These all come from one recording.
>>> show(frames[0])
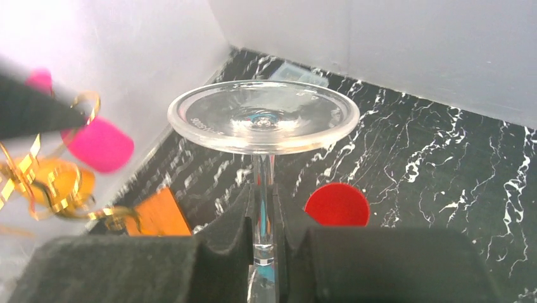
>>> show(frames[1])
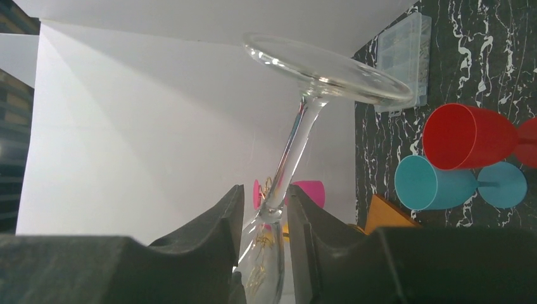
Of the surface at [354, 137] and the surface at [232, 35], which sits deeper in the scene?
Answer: The surface at [354, 137]
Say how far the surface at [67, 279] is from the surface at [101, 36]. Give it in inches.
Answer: 37.8 inches
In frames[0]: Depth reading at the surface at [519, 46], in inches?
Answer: 16.7 inches
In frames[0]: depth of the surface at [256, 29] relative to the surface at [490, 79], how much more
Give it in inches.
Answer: 9.7 inches
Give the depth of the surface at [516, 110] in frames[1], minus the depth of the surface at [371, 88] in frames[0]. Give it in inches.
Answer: -8.8 inches
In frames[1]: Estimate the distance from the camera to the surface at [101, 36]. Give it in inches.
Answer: 31.2 inches
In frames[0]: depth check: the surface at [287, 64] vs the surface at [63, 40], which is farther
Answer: The surface at [287, 64]
